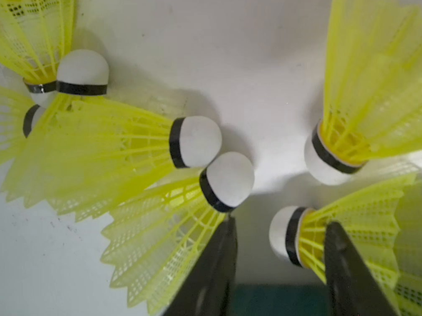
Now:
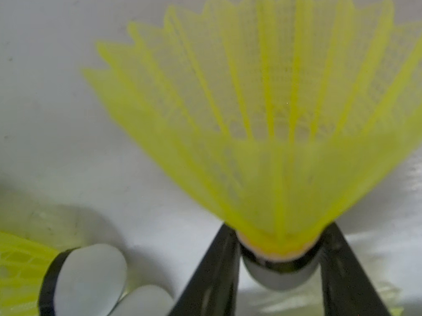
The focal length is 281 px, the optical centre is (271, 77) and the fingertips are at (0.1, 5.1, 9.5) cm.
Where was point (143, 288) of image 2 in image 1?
[232, 152]
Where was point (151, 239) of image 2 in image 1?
[239, 119]
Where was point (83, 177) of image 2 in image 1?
[197, 66]
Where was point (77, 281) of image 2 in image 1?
[194, 130]
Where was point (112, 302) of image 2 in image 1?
[213, 155]
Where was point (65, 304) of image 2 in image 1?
[187, 143]
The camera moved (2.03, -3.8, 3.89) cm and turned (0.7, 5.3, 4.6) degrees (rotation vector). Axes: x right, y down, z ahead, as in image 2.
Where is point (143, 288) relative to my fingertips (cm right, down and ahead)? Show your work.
In image 1: (232, 152)
Lens distortion: small
Corrected for the turn = (232, 152) rotated by (-0.7, -5.3, -4.6) degrees = (211, 161)
Parallax in y = 161 - 288 = -127 px
Pixels from centre = 161 - 77 = 84 px
Depth = (focal length * move down - pixels from centre * move ahead) / parallax = (281 * (-3.8) - 84 * 3.89) / (-127) = (-1067.8 - 326.76) / (-127) = -1394.56 / (-127) = 11.0 cm
Right of the camera ~ -5.0 cm
Down from the camera ~ 7.7 cm
From the fingertips = (right, down, depth) - fingertips = (-5.0, 7.7, 11.0) - (0.1, 5.1, 9.5) = (-5.1, 2.6, 1.5) cm
Between the fingers? no
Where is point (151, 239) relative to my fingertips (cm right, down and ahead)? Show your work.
In image 1: (239, 119)
Lens distortion: small
Corrected for the turn = (239, 119) rotated by (-0.7, -5.3, -4.6) degrees = (216, 127)
Parallax in y = 127 - 239 = -112 px
Pixels from centre = 127 - 77 = 50 px
Depth = (focal length * move down - pixels from centre * move ahead) / parallax = (281 * (-3.8) - 50 * 3.89) / (-112) = (-1067.8 - 194.5) / (-112) = -1262.3 / (-112) = 11.3 cm
Right of the camera ~ -4.8 cm
Down from the camera ~ 6.1 cm
From the fingertips = (right, down, depth) - fingertips = (-4.8, 6.1, 11.3) - (0.1, 5.1, 9.5) = (-4.9, 1.0, 1.8) cm
Between the fingers? maybe
